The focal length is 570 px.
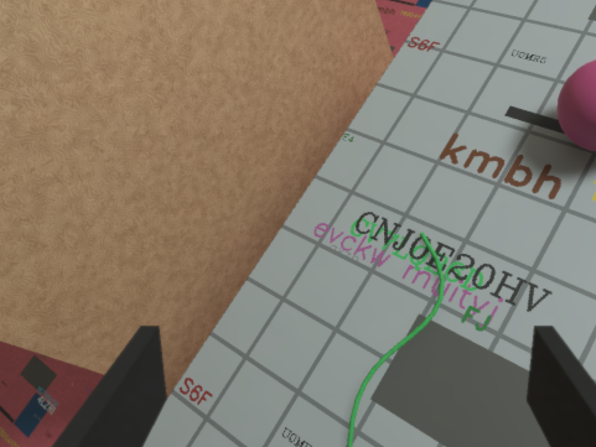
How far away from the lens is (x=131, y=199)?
2.496 feet

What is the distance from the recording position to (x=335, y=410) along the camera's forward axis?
36.8 cm

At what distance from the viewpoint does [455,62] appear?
0.45 metres

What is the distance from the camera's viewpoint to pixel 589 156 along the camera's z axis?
1.243ft

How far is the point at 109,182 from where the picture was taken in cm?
72.3

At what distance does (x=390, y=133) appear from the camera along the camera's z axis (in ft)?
1.46

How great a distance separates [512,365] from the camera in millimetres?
340

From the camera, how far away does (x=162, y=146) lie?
2.513 feet

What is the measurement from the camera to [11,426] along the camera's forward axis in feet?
4.00
